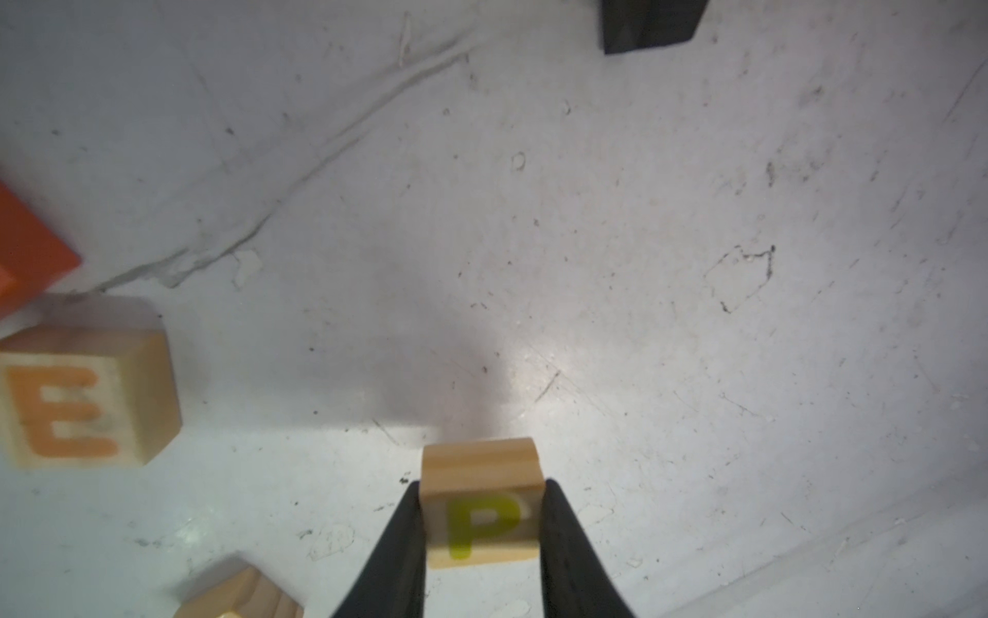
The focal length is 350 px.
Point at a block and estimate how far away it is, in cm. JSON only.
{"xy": [87, 382], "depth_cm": 8.2}
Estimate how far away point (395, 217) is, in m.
0.093
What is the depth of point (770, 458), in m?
0.147
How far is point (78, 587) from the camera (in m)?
0.114
